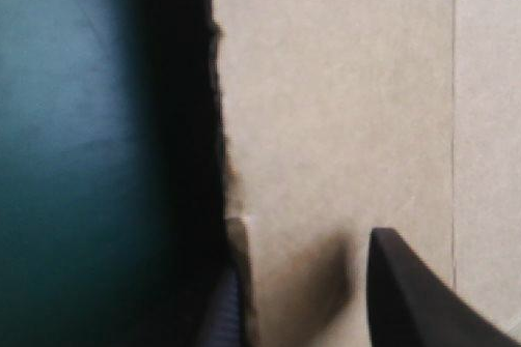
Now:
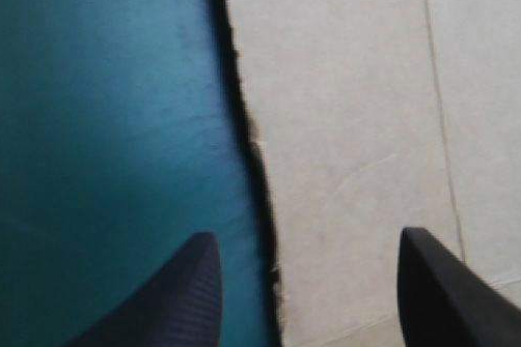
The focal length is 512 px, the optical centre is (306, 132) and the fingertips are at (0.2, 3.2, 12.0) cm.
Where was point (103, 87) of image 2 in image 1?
out of view
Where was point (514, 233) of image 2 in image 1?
[505, 274]
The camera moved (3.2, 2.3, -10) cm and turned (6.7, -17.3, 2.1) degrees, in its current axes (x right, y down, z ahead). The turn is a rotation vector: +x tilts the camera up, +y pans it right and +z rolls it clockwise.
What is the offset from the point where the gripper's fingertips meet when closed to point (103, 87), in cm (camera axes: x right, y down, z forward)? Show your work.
Same point in image 1: out of view, so can't triangulate
Estimated depth ≈ 19.6 cm
Right of the camera = (x - centre x) * depth / focal length = (103 - 306) * 19.6 / 512 = -7.8 cm
Down from the camera = (y - centre y) * depth / focal length = (87 - 132) * 19.6 / 512 = -1.7 cm
Offset = (right, down, depth) - fingertips = (-7.8, -1.7, 19.6) - (0.2, 3.2, 12.0) = (-8.0, -4.9, 7.6) cm
Would the fingertips close on that exact spot? no
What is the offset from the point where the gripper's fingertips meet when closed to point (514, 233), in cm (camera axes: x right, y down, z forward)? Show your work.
Same point in image 1: (505, 274)
Lens distortion: small
With the camera's turn undone = (505, 274) rotated by (-6.7, 17.3, -2.1) degrees = (738, 365)
Parallax in x = 738 - 514 = 224 px
Pixels from centre = 738 - 306 = 432 px
Depth = (focal length * move right - pixels from centre * move ahead) / parallax = (512 * 3.2 - 432 * (-10)) / 224 = (1638.4 - (-4320)) / 224 = 5958.4 / 224 = 26.6 cm
Right of the camera = (x - centre x) * depth / focal length = (514 - 306) * 26.6 / 512 = 10.8 cm
Down from the camera = (y - centre y) * depth / focal length = (233 - 132) * 26.6 / 512 = 5.2 cm
Offset = (right, down, depth) - fingertips = (10.8, 5.2, 26.6) - (0.2, 3.2, 12.0) = (10.6, 2.0, 14.6) cm
Would the fingertips close on that exact spot? no
